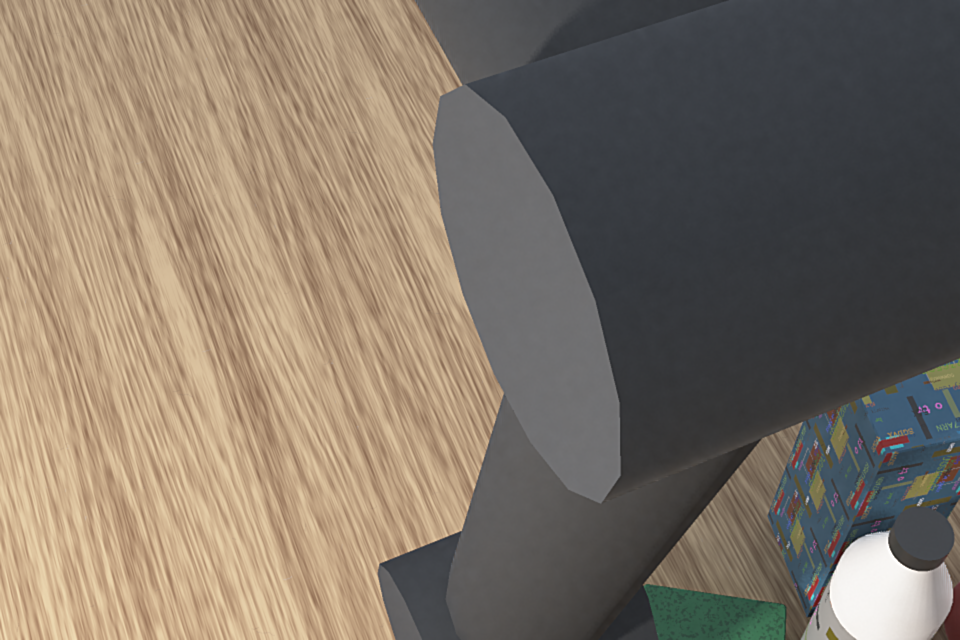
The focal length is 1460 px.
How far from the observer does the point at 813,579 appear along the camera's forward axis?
0.889 metres

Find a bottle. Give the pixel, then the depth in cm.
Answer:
(890,583), 74.9 cm

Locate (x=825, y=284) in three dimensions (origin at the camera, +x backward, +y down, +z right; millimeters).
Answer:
(-289, -7, 68)

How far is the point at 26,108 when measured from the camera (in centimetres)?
115.3

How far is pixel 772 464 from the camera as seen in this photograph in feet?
3.206

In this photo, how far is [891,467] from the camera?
2.491 feet

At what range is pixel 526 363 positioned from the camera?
332 millimetres

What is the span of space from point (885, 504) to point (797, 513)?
10.3 centimetres

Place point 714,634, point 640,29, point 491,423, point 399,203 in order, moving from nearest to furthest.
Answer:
point 640,29 → point 714,634 → point 491,423 → point 399,203

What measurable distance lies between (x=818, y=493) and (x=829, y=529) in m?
0.022

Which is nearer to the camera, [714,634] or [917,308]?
[917,308]

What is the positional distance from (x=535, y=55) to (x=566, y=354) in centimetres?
8.0

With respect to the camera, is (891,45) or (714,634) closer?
(891,45)

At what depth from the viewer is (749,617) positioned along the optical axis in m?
0.880

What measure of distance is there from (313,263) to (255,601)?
0.877 ft

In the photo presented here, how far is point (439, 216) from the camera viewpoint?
109.6cm

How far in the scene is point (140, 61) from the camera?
3.886 ft

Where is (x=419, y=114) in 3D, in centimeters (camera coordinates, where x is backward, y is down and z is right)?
(-115.5, -16.3, -4.8)
